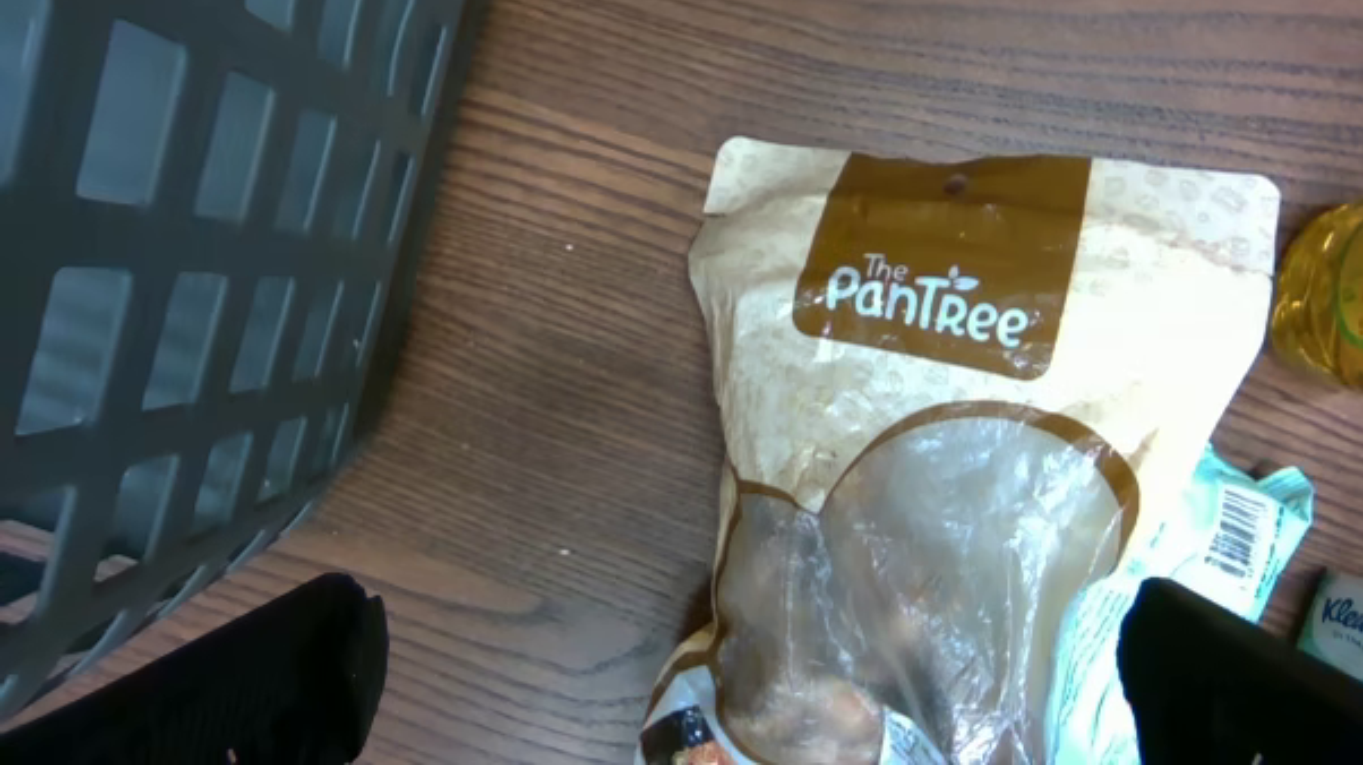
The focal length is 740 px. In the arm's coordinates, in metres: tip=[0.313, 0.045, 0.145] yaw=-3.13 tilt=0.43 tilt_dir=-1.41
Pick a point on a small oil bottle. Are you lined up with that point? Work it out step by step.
Small oil bottle: pixel (1361, 313)
Going straight down, the gripper lands at: (751, 468)
Gap right in the image ≈ 0.167 m
Gap up in the image ≈ 0.045 m
Image right, in the arm's axes = (cos(yaw), sin(yaw)) = (cos(-3.13), sin(-3.13)) = (-1.000, -0.012)
Image up, in the arm's axes = (-sin(yaw), cos(yaw)) = (0.012, -1.000)
Move = gap right * image right + gap up * image up = 0.167 * (-1.000, -0.012) + 0.045 * (0.012, -1.000) = (-0.166, -0.047) m
Target = tip + move = (0.313, 0.045) + (-0.166, -0.047) = (0.147, -0.002) m
Length of the move = sqrt((-0.166)^2 + (-0.047)^2) = 0.173 m
Lined up (within 0.02 m)? 0.173 >= 0.02, so no
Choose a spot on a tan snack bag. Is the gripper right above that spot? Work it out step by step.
Tan snack bag: pixel (988, 315)
Going straight down, the gripper lands at: (751, 468)
Gap right in the image ≈ 0.062 m
Gap up in the image ≈ 0.042 m
Image right, in the arm's axes = (cos(yaw), sin(yaw)) = (cos(-3.13), sin(-3.13)) = (-1.000, -0.012)
Image up, in the arm's axes = (-sin(yaw), cos(yaw)) = (0.012, -1.000)
Move = gap right * image right + gap up * image up = 0.062 * (-1.000, -0.012) + 0.042 * (0.012, -1.000) = (-0.061, -0.043) m
Target = tip + move = (0.313, 0.045) + (-0.061, -0.043) = (0.252, 0.002) m
Length of the move = sqrt((-0.061)^2 + (-0.043)^2) = 0.075 m
Lined up (within 0.02 m)? 0.075 >= 0.02, so no
